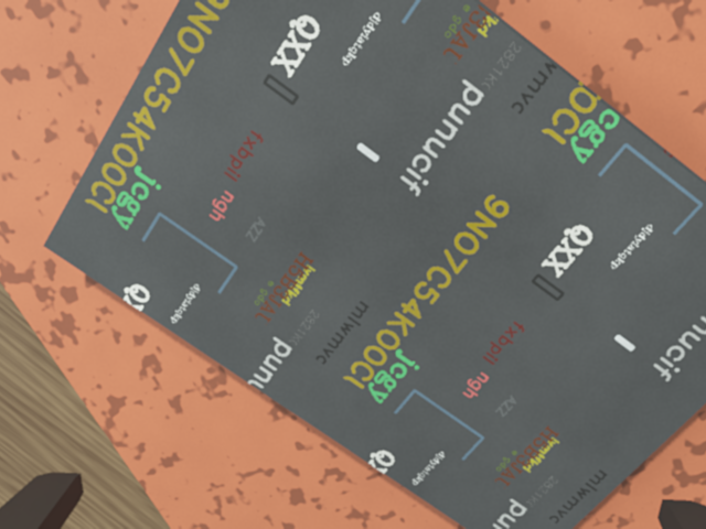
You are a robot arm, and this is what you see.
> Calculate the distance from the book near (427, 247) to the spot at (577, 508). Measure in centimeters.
10.2
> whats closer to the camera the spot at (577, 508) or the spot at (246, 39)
spot at (246, 39)
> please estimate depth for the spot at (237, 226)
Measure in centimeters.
17.4
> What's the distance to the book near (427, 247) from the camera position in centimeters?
16.9
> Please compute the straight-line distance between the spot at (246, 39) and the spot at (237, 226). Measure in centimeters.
5.2
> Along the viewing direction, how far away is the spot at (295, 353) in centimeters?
18.4
